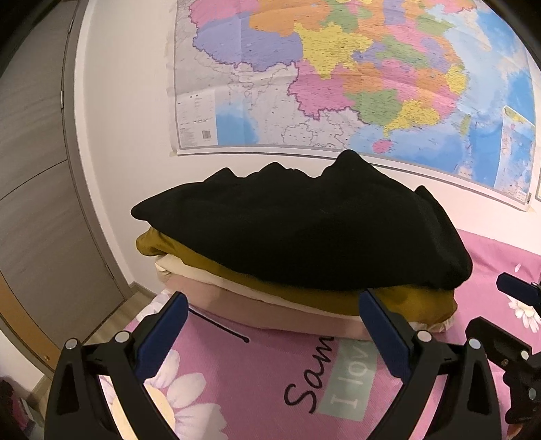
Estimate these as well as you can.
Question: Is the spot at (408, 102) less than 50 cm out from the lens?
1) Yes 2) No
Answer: 1

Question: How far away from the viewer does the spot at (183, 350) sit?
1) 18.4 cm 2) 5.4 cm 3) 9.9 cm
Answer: 1

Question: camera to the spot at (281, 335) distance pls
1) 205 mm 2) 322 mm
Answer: 1

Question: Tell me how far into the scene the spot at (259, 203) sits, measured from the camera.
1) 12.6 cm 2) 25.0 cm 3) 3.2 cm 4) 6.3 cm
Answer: 2

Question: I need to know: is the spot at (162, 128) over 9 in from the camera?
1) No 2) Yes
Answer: 2

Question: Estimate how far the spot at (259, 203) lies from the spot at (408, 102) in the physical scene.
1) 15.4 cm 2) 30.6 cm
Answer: 2

